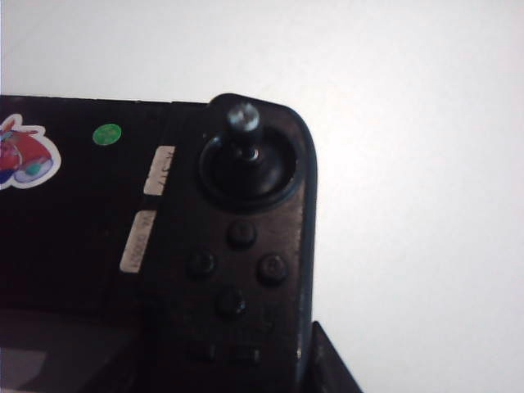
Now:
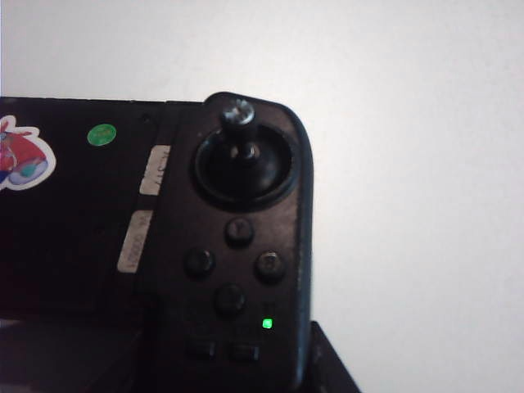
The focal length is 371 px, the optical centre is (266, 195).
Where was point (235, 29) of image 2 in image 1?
[338, 38]
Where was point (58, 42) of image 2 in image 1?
[150, 17]
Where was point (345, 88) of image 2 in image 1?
[452, 135]
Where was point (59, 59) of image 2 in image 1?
[147, 36]
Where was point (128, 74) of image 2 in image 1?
[213, 67]
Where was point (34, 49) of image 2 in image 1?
[125, 20]
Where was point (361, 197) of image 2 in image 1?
[442, 276]
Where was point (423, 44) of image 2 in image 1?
out of view
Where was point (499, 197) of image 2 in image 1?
out of view
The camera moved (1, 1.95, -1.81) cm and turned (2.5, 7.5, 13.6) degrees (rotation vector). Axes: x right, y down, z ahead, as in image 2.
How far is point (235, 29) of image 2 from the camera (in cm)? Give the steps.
Match in image 1: (338, 38)
Lens distortion: small
Without the rotation = (338, 38) rotated by (-2.5, -7.5, -13.6) degrees = (252, 52)
Shift in y = 52 - 29 = 23 px
Pixels from centre = 52 - 195 = -143 px
Depth = (focal length * move down - pixels from centre * move ahead) / shift = (371 * 1.95 - (-143) * (-1.81)) / 23 = (723.45 - 258.83) / 23 = 464.62 / 23 = 20.2 cm
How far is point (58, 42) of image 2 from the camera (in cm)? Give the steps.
Match in image 1: (150, 17)
Lens distortion: small
Without the rotation = (150, 17) rotated by (-2.5, -7.5, -13.6) degrees = (58, 66)
Shift in y = 66 - 42 = 24 px
Pixels from centre = 66 - 195 = -129 px
Depth = (focal length * move down - pixels from centre * move ahead) / shift = (371 * 1.95 - (-129) * (-1.81)) / 24 = (723.45 - 233.49) / 24 = 489.96 / 24 = 20.4 cm
